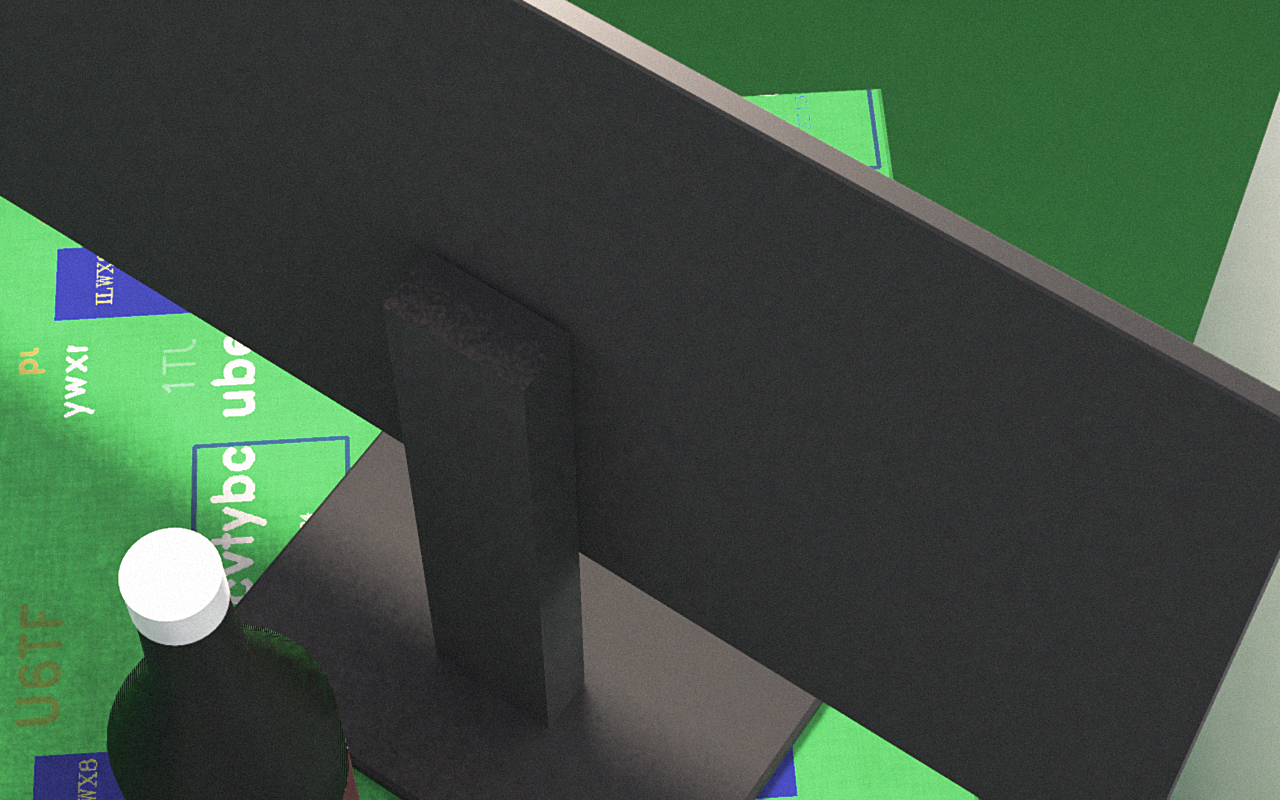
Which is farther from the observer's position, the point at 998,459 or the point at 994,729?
the point at 994,729

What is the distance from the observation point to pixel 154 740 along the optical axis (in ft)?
2.817

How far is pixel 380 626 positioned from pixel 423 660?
2.3 centimetres

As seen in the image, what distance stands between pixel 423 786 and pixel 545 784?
4.8 cm

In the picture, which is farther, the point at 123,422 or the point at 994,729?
the point at 123,422

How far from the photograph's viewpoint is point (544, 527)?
3.093 ft

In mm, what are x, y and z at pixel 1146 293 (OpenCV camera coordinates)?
(374, -79, 2016)

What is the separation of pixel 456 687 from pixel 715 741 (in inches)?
4.18

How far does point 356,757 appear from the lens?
1080 mm

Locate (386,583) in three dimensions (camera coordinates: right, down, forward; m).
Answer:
(-0.104, 0.075, 1.117)

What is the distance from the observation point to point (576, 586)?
1015mm

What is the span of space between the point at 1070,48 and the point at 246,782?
4.593 ft

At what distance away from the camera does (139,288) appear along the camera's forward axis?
1.200 m

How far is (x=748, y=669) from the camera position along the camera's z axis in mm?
1098

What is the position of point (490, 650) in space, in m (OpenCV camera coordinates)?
(-0.058, 0.097, 1.055)

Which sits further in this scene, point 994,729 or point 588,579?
point 588,579

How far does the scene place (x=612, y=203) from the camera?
78.3 centimetres

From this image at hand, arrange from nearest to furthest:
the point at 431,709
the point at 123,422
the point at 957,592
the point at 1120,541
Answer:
the point at 1120,541
the point at 957,592
the point at 431,709
the point at 123,422

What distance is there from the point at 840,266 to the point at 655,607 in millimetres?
399

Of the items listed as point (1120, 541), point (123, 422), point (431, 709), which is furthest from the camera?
point (123, 422)

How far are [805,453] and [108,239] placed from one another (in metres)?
0.339

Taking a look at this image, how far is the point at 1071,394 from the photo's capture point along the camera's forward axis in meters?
0.714

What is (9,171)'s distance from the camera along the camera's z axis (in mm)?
1050
